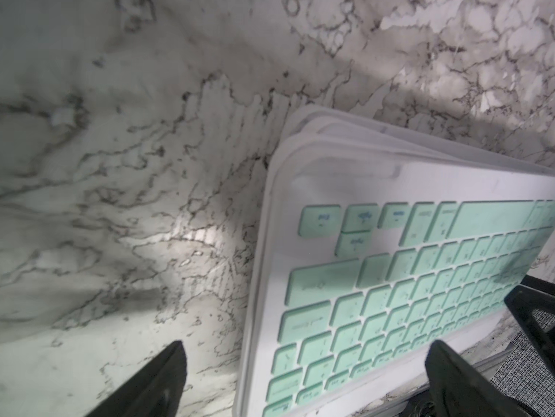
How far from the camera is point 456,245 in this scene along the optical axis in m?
0.122

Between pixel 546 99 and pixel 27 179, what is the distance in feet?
0.932

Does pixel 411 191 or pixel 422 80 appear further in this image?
pixel 422 80

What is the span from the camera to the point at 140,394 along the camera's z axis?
74mm

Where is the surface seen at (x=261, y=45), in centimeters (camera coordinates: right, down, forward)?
(-0.5, -5.0, 8.3)

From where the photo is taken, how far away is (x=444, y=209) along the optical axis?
0.104m

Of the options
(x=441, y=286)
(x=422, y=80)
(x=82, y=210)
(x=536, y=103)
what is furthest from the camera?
(x=536, y=103)

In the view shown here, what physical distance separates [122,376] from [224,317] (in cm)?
4.8

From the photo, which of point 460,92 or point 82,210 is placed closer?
point 82,210

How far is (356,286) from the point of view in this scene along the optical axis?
0.103 meters

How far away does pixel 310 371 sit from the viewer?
4.54 inches

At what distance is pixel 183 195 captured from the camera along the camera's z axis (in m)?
0.094

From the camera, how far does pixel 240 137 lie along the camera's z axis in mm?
93

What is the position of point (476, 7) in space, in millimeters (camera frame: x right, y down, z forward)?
(93, -88, 107)

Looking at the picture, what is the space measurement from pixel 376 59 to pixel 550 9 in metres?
0.124

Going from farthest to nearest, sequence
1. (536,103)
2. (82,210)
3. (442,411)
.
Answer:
1. (536,103)
2. (82,210)
3. (442,411)

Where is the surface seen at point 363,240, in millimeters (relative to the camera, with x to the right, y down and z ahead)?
(34, 12, 93)

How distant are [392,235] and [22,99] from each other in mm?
121

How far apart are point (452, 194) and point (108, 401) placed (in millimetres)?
137

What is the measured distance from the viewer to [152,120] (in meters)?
0.081

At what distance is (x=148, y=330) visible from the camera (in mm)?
112

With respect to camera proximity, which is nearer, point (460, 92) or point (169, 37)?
point (169, 37)

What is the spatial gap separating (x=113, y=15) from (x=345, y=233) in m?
0.088
